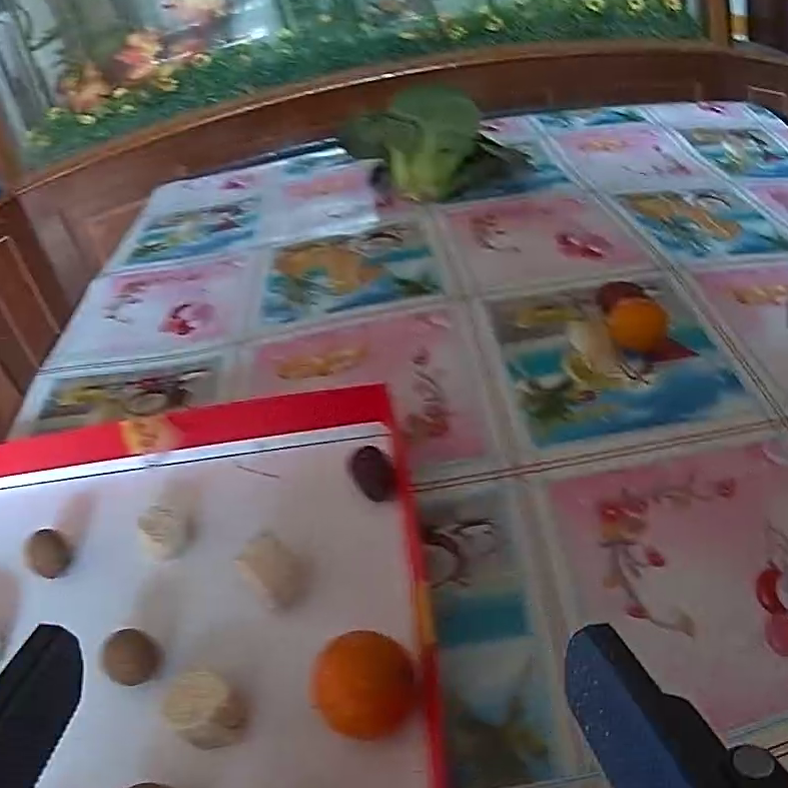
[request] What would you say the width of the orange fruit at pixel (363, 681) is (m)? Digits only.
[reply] 0.032
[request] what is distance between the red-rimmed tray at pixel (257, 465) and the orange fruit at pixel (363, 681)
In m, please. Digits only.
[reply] 0.140
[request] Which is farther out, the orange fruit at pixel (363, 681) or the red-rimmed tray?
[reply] red-rimmed tray
